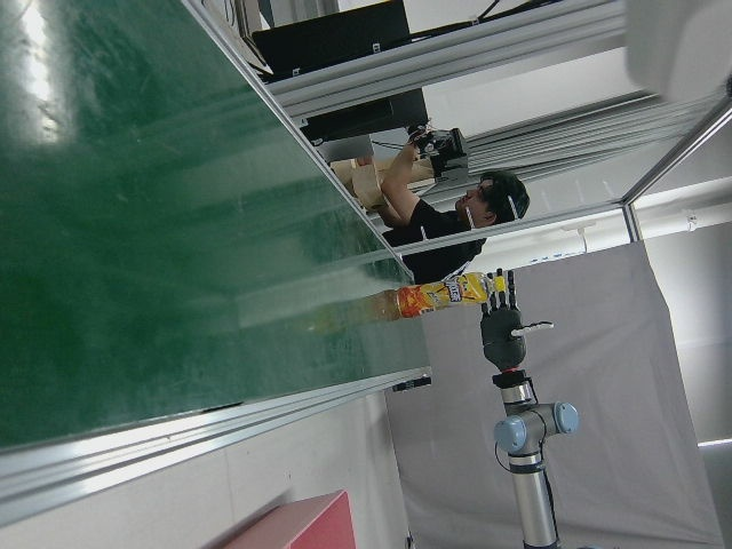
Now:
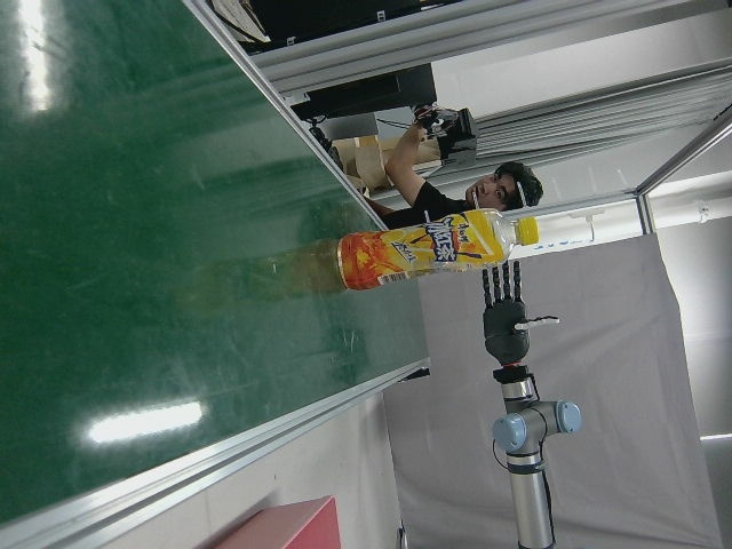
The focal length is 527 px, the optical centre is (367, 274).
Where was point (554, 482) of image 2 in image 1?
[556, 484]
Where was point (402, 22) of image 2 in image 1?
[396, 52]
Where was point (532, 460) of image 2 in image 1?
[533, 460]
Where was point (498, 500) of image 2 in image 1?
[502, 505]
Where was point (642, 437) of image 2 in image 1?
[639, 438]
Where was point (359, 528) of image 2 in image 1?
[369, 533]
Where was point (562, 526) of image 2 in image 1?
[566, 529]
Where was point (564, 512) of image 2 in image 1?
[567, 515]
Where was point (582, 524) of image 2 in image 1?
[586, 526]
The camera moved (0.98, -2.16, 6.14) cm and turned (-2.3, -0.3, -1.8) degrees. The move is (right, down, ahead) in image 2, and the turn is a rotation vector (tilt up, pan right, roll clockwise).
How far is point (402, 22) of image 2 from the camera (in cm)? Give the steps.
Same point in image 1: (396, 52)
Lens distortion: small
Corrected for the turn = (396, 52) rotated by (2.3, 0.3, 1.8) degrees = (407, 28)
Parallax in y = 28 - 22 = 6 px, too small to triangulate
Depth by eye ≈ 60.5 cm
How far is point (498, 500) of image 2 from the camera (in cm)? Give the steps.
Same point in image 1: (502, 505)
Lens distortion: small
Corrected for the turn = (502, 505) rotated by (2.3, 0.3, 1.8) degrees = (496, 485)
Parallax in y = 485 - 500 = -15 px
Pixels from centre = 485 - 274 = 211 px
Depth = (focal length · move down - pixels from centre · move ahead) / parallax = (527 · (-2.16) - 211 · 6.14) / (-15) = (-1138.32 - 1295.54) / (-15) = -2433.86 / (-15) = 162.3 cm
